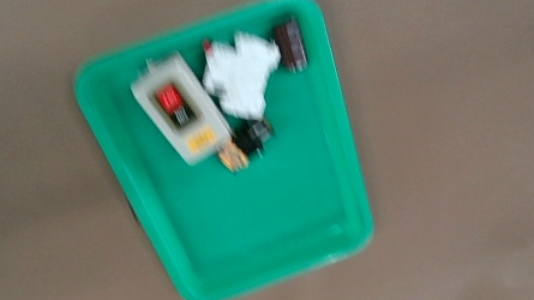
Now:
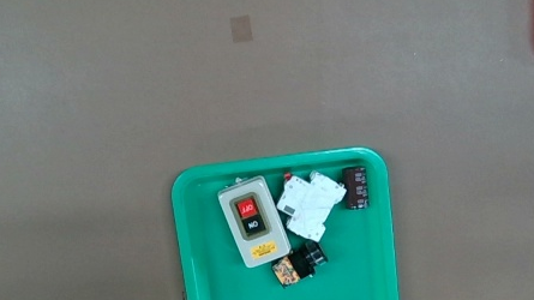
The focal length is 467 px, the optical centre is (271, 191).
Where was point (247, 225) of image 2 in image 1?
[175, 117]
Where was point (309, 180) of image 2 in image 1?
[234, 48]
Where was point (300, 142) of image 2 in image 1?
[214, 0]
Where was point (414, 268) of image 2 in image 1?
[369, 119]
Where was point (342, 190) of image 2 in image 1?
[275, 53]
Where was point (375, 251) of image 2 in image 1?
[324, 111]
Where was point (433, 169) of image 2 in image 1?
[376, 3]
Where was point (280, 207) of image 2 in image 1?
[208, 86]
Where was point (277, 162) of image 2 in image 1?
[192, 31]
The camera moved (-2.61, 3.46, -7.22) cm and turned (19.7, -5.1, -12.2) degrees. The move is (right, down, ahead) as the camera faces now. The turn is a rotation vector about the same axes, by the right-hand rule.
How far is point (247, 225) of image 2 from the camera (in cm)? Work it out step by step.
Same point in image 1: (175, 117)
Lens distortion: small
With the camera's turn undone = (175, 117) rotated by (-19.7, 5.1, 12.2) degrees = (218, 264)
Parallax in y = 264 - 225 = 39 px
Pixels from centre = 264 - 191 = 73 px
Depth = (focal length * move down - pixels from centre * move ahead) / parallax = (467 * 3.46 - 73 * (-7.22)) / 39 = (1615.82 - (-527.06)) / 39 = 2142.88 / 39 = 54.9 cm
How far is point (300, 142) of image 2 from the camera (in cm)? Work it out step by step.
Same point in image 1: (214, 0)
Lens distortion: small
With the camera's turn undone = (214, 0) rotated by (-19.7, 5.1, 12.2) degrees = (281, 167)
Parallax in y = 167 - 142 = 25 px
Pixels from centre = 167 - 191 = -24 px
Depth = (focal length * move down - pixels from centre * move ahead) / parallax = (467 * 3.46 - (-24) * (-7.22)) / 25 = (1615.82 - 173.28) / 25 = 1442.54 / 25 = 57.7 cm
